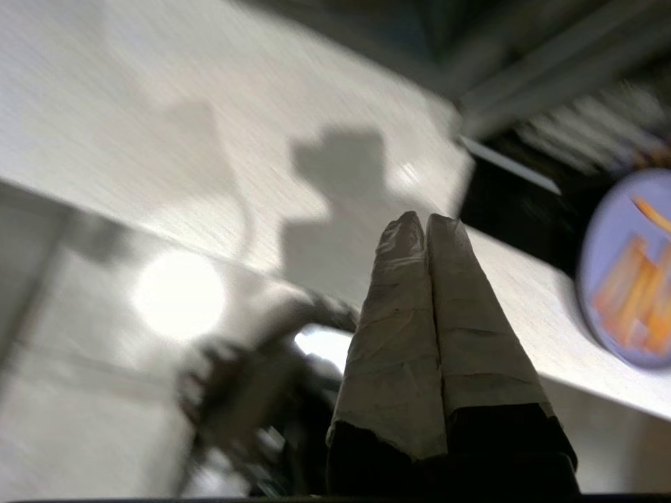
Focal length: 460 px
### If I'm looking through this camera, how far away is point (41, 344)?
roughly 1096 mm

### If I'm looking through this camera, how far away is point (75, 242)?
roughly 1099 mm

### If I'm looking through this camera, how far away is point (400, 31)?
roughly 336 mm

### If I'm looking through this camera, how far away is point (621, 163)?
roughly 307 mm

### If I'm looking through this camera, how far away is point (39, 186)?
roughly 340 mm

